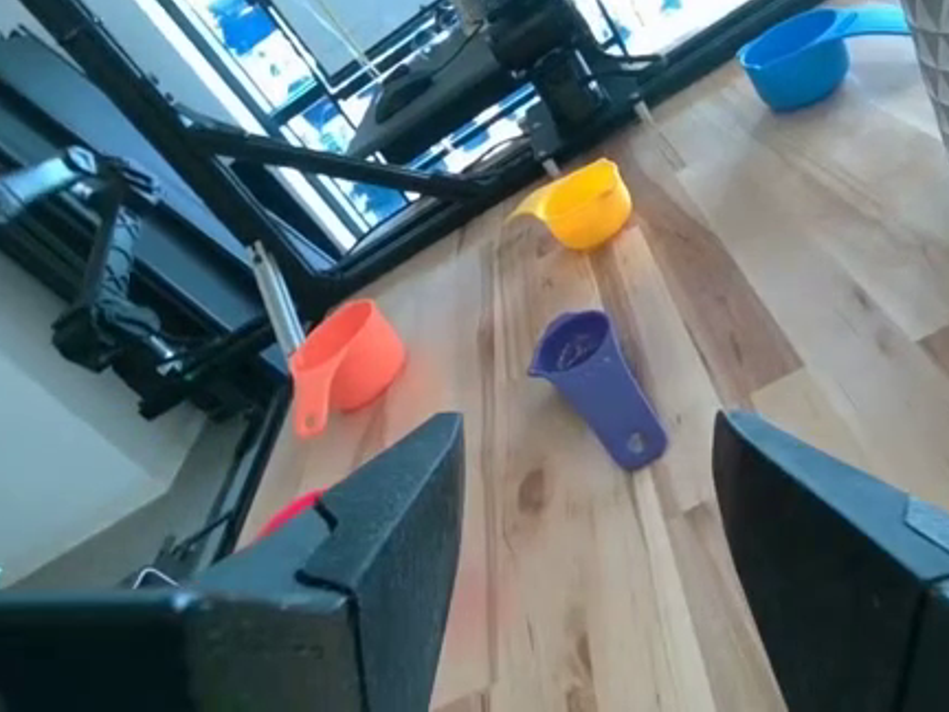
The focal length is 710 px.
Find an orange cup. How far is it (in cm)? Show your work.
Location: (348, 361)
Opposite edges: (295, 396), (392, 329)
Span in the image = √((392 - 295)² + (396 - 329)²) = 118 px
Real span ≈ 9.4 cm
Depth = focal length · real span / span in the image = 710 · 9.4 / 118 = 56.6 cm
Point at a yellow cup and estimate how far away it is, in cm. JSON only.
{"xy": [583, 205], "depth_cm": 53.7}
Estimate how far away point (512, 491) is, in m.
0.39
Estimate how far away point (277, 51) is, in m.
3.47
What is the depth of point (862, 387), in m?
0.31
